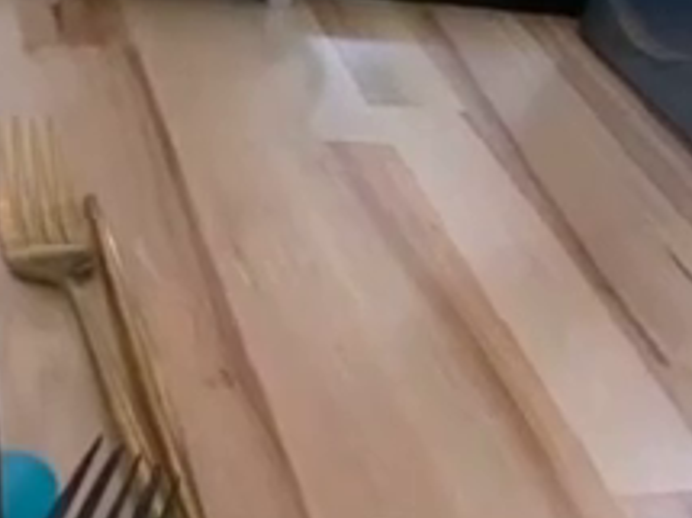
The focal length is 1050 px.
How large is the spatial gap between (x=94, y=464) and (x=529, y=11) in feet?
1.300

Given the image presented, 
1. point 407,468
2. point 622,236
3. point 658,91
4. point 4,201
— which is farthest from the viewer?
point 658,91

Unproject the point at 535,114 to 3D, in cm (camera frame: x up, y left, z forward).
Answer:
(6.1, -7.9, 48.0)

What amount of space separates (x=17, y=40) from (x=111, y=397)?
0.195m

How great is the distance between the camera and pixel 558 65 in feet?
1.730

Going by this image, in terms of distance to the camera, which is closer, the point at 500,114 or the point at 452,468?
the point at 452,468

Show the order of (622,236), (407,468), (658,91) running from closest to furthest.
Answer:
1. (407,468)
2. (622,236)
3. (658,91)

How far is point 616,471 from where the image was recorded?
31.0 cm

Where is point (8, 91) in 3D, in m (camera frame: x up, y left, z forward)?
(0.061, 0.123, 0.376)

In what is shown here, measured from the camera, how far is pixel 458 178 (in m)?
0.419

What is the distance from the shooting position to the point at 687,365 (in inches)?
14.32

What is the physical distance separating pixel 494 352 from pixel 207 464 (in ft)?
0.366

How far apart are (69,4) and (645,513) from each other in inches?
11.92

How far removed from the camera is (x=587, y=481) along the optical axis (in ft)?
0.993

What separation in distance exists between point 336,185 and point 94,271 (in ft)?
0.365

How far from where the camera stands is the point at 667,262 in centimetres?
41.2

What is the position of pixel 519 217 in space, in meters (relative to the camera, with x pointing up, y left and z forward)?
(0.014, -0.062, 0.407)

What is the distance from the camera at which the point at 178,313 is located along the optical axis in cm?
30.7

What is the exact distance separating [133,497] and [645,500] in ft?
0.483

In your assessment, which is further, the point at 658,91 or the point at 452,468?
the point at 658,91

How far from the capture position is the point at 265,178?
380mm

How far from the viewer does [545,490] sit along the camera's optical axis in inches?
11.60

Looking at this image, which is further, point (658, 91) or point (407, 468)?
point (658, 91)
